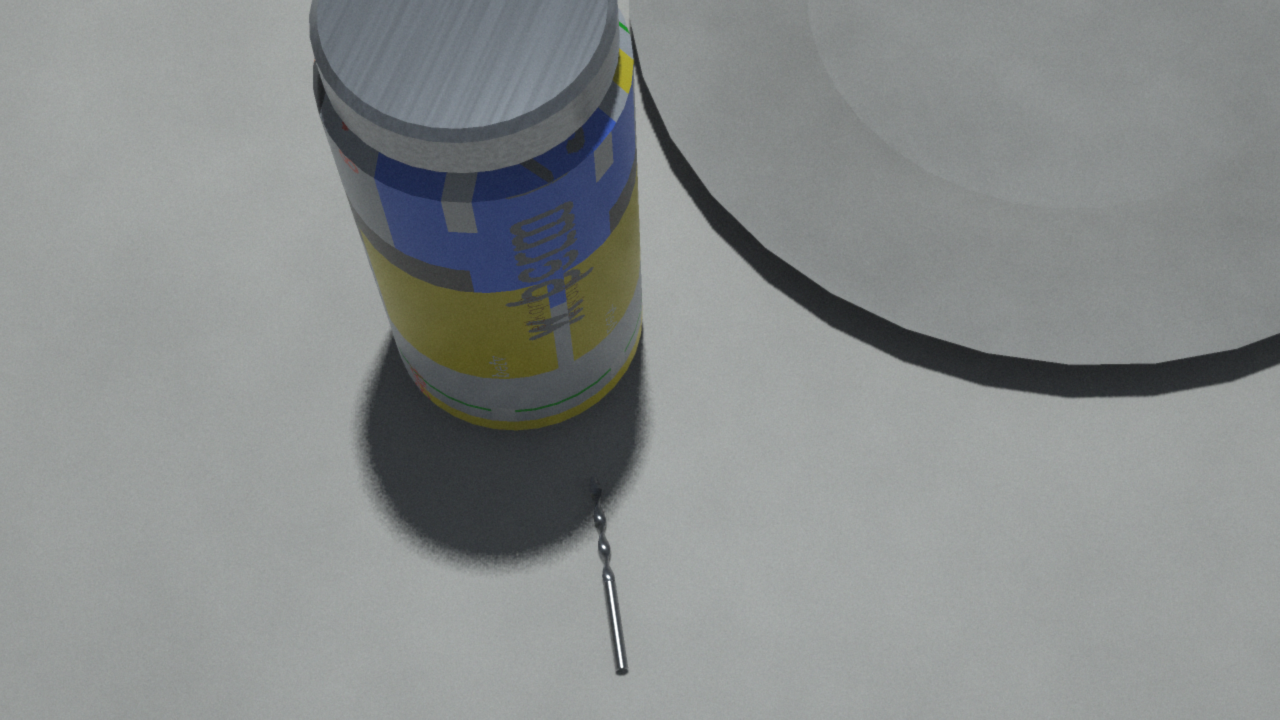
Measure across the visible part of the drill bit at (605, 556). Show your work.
Real size ≈ 5.2 cm
Opposite edges: (594, 477), (622, 671)
Apparent size = √((622 − 594)² + (671 − 477)²) = 196 px
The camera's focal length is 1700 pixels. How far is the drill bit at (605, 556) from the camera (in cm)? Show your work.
Distance from the camera = focal length × real size ÷ apparent size = 1700 × 5.2 ÷ 196 = 45.1 cm
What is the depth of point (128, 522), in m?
0.45
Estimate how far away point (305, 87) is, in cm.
50.6
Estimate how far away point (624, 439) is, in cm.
45.5
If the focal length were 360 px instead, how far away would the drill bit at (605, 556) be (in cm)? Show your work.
Distance from the camera = focal length × real size ÷ apparent size = 360 × 5.2 ÷ 196 = 9.6 cm
